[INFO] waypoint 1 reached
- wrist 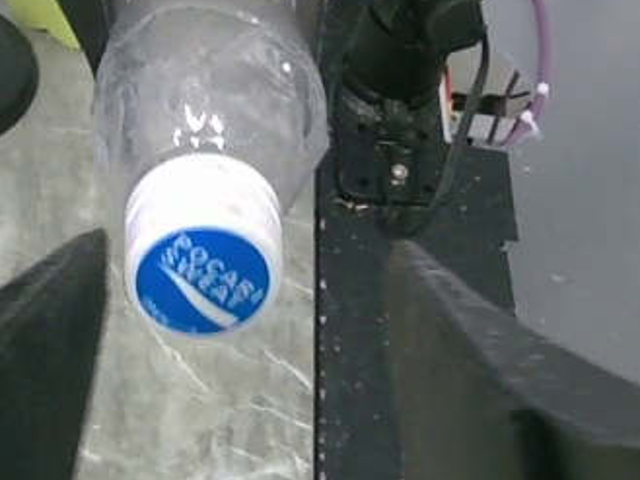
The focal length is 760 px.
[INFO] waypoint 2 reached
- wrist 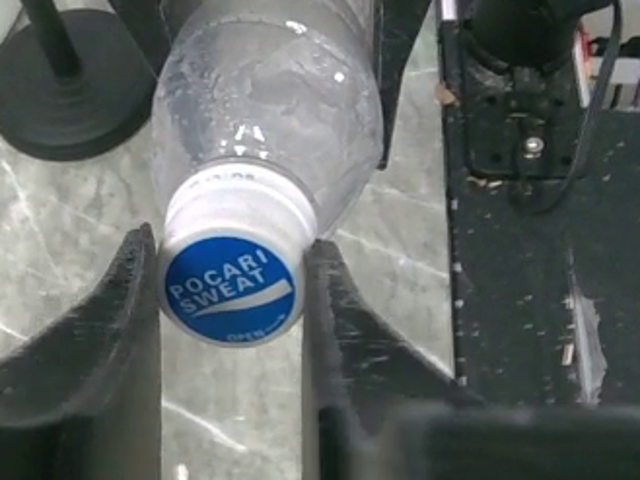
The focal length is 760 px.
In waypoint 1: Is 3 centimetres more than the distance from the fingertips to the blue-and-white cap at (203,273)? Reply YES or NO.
YES
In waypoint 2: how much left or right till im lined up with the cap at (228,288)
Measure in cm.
left 0.1
